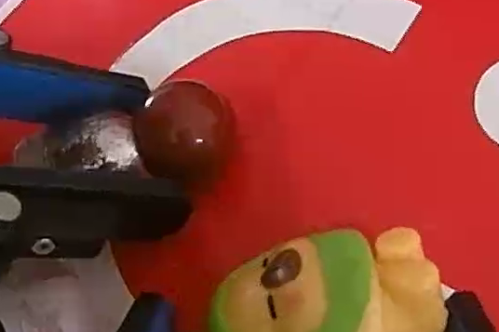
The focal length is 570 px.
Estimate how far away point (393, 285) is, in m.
0.103
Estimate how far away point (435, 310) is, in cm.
10.4
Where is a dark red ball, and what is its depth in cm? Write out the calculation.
Pixel: (186, 124)
Edge pixels: (140, 110), (230, 155)
Size in the image = √((230 - 140)² + (155 - 110)²) = 101 px
Actual size ≈ 2.5 cm
Distance from the camera = focal length · actual size / size in the image = 570 · 2.5 / 101 = 14.1 cm
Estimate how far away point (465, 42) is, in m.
0.160
